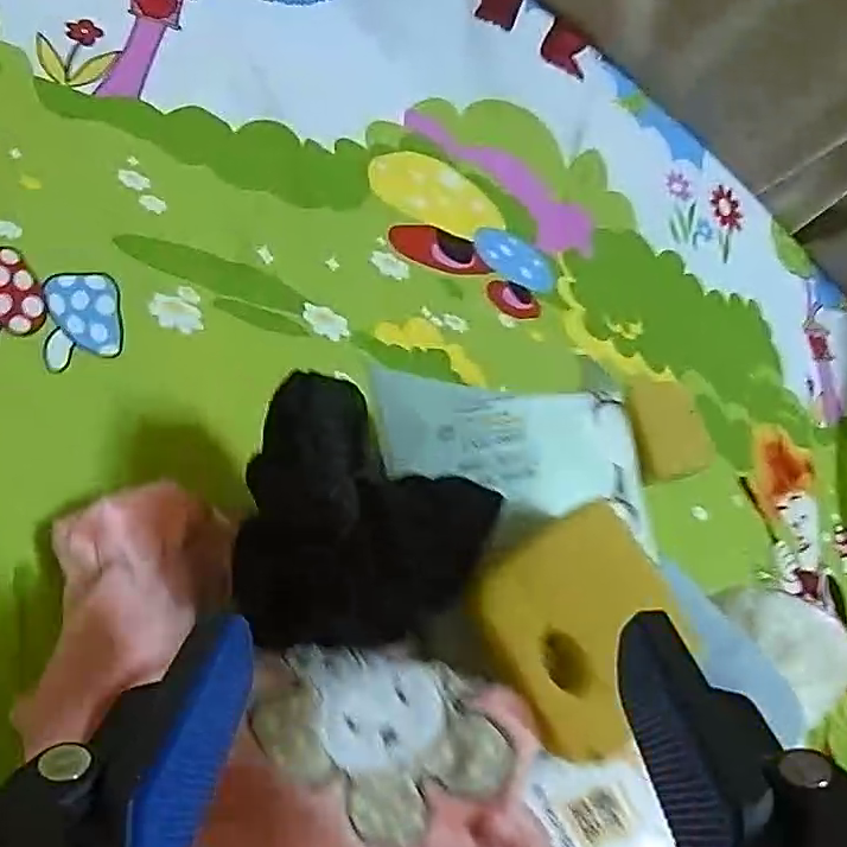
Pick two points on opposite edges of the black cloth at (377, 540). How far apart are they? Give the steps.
Real span ≈ 6.1 cm
Edges: (249, 494), (475, 576)
Span in pixels = √((475 − 249)² + (576 − 494)²) = 240 px
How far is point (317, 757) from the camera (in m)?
0.152
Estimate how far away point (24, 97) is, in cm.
23.2
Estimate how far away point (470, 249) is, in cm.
37.0
